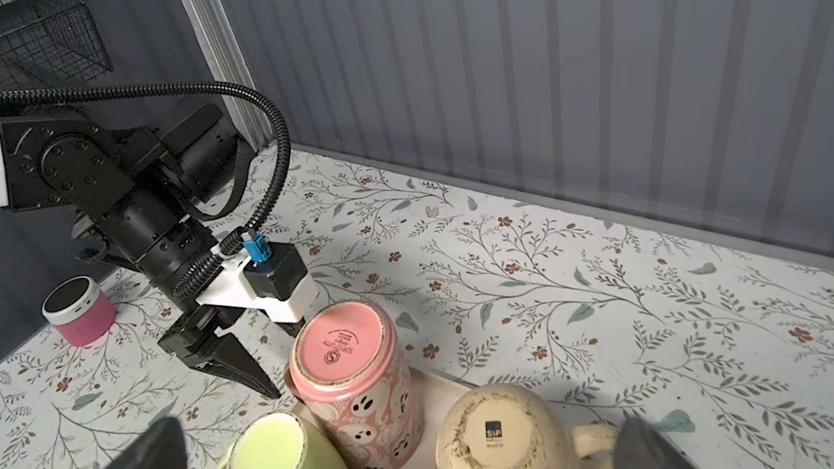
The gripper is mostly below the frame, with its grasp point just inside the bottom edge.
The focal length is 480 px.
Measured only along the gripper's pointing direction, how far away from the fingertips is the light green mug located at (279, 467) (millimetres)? 147 millimetres
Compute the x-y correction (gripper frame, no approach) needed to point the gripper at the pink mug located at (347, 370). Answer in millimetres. left by 45 millimetres, then down by 192 millimetres
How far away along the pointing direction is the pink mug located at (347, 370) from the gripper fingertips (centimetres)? 19.2 centimetres
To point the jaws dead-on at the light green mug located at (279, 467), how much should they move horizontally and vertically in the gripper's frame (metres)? left by 0.087 metres, then down by 0.227 metres
